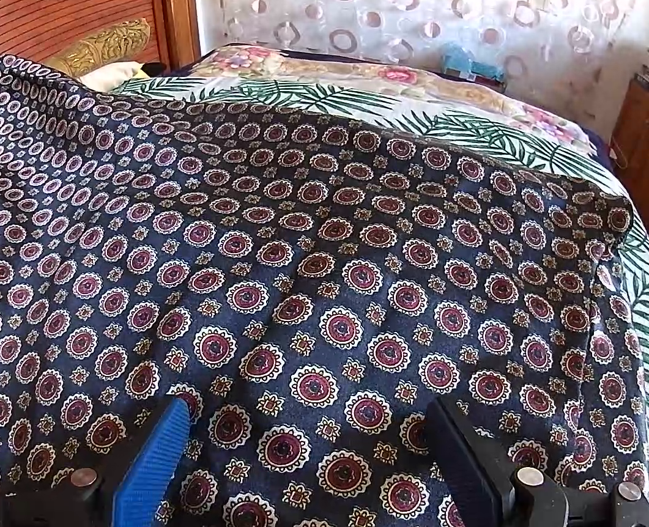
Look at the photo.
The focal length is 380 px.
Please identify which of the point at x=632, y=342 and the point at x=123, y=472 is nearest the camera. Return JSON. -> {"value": "point at x=123, y=472"}
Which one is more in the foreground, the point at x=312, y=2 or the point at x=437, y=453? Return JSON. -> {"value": "point at x=437, y=453"}
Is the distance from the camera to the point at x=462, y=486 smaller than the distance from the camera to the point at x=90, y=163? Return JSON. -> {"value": true}
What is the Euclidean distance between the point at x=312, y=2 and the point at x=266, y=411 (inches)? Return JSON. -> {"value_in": 82.7}
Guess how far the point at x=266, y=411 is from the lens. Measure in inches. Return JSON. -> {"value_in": 4.6}
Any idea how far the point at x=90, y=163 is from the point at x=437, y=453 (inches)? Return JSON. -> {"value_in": 9.8}
